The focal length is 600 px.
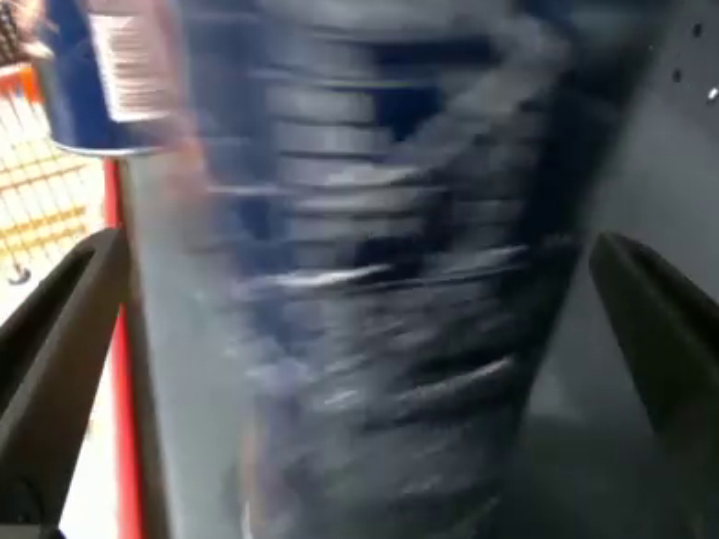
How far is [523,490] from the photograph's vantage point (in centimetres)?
19.9

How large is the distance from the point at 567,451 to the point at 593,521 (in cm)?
2.4

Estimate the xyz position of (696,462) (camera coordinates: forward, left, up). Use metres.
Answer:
(0.092, -0.050, -0.029)

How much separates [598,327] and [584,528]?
83mm

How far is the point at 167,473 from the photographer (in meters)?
0.191

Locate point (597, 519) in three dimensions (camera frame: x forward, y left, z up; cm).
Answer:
(19.1, -7.4, -7.8)

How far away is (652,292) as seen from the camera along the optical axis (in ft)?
0.344

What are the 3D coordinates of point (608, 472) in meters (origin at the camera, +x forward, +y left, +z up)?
(0.202, -0.082, -0.067)

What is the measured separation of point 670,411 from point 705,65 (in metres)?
0.291

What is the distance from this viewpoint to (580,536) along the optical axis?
0.188 m

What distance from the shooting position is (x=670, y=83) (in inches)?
13.61

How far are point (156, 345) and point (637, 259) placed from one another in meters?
0.175

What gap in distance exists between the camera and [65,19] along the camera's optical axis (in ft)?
0.645

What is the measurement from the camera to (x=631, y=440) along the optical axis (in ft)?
0.687

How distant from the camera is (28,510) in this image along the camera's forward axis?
76mm

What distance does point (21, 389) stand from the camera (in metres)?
0.078

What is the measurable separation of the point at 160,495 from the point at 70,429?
10.9 cm

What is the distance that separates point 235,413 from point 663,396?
143 mm
